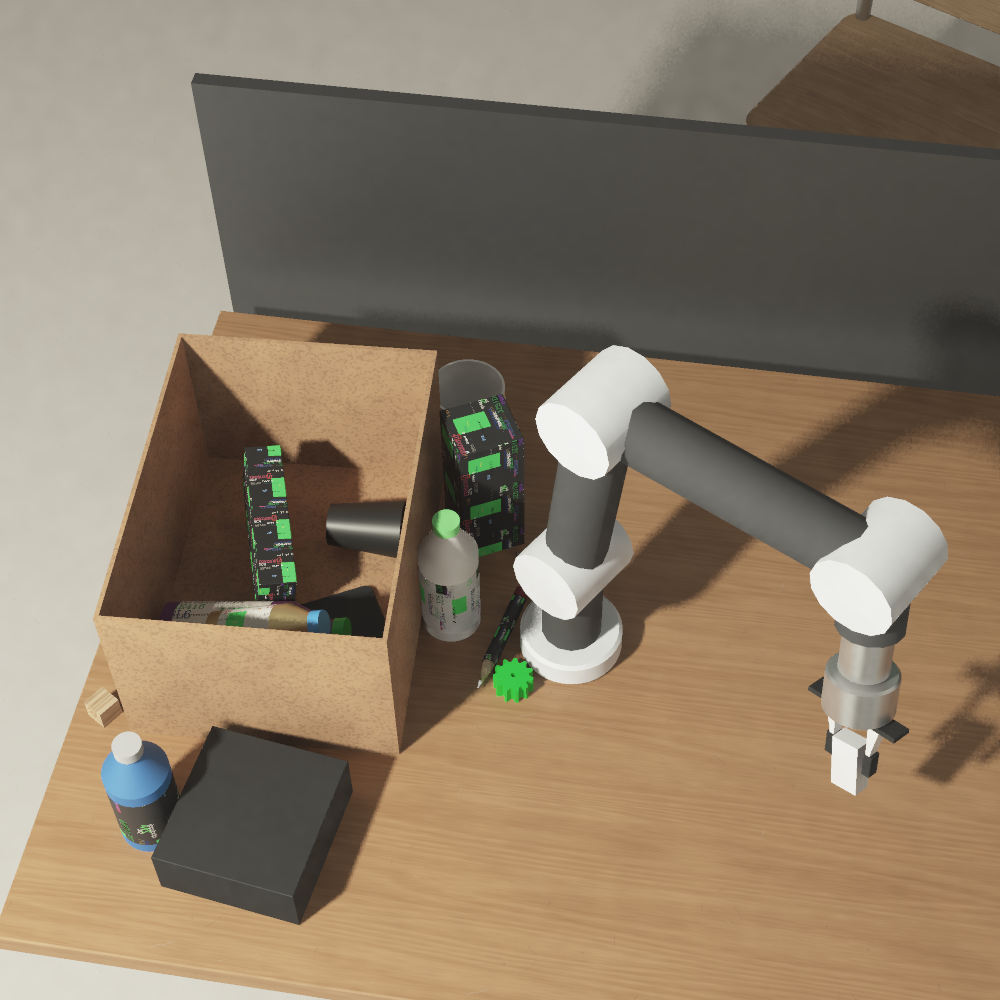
Who is nearer to the camera, the gear located at (513,680) or the spot at (555,337)?

the gear located at (513,680)

Estimate how far from the lens the spot at (850,167) is. Report lengths in feet. No need to be exact. Say it as you would aloud.

seven feet

distance the box located at (268,525) and the block located at (848,761)
Report lengths in feet. No need to be exact. Say it as you would aloud.

two feet

Kindly provide the distance between the spot at (439,485) and the gear located at (513,680). Report lengths in feet. No need to be exact. Say it as you would aloud.

one foot

Work out which of the box located at (268,525) and the spot at (336,315) is closer to the camera.

the box located at (268,525)

